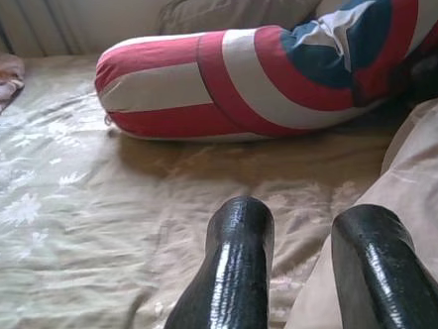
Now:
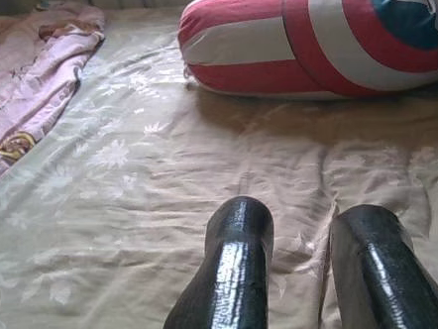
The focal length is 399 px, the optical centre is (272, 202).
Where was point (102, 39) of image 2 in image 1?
[20, 87]
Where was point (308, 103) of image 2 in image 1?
[232, 145]
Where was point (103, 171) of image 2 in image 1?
[9, 230]
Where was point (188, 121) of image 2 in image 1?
[108, 169]
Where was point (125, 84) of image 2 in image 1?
[42, 134]
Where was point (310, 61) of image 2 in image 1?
[228, 105]
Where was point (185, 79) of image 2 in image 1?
[107, 126]
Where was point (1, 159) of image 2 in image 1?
out of view
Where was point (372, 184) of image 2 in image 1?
[294, 224]
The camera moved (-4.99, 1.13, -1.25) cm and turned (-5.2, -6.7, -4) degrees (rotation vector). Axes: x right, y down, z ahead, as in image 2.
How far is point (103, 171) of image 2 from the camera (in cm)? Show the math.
In image 1: (9, 230)
Lens distortion: small
Without the rotation = (9, 230) rotated by (5.2, 6.7, 4) degrees = (71, 177)
Disparity in x = 71 - 103 = -32 px
Pixels from centre = 71 - 272 = -201 px
Depth = (focal length * move right - pixels from centre * move ahead) / disparity = (399 * (-4.99) - (-201) * (-1.25)) / (-32) = (-1991.01 - 251.25) / (-32) = -2242.26 / (-32) = 70.1 cm
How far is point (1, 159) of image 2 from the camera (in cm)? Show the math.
In image 1: out of view, so can't triangulate
Depth by eye ~ 70.8 cm
